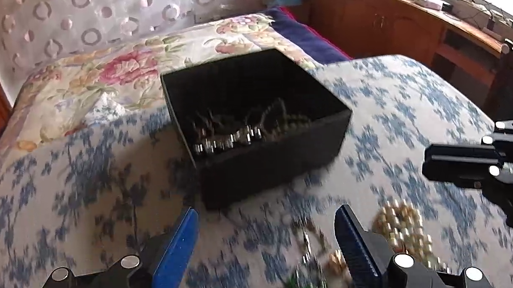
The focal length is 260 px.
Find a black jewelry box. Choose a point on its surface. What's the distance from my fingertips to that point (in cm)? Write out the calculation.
Where the fingertips would meet: at (267, 212), depth: about 13.1 cm
Black jewelry box: at (231, 85), depth: about 26.6 cm
Forward = object depth - fingertip depth = 26.6 - 13.1 = 13.5 cm
Right of the fingertips: about -3.8 cm
Down from the fingertips: about -9.7 cm
Distance = sqrt(forward^2 + right^2 + down^2) = sqrt(13.5^2 + (-3.8)^2 + (-9.7)^2) = 17.1 cm
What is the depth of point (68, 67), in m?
0.919
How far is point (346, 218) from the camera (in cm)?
10.3
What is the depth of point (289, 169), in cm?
20.2
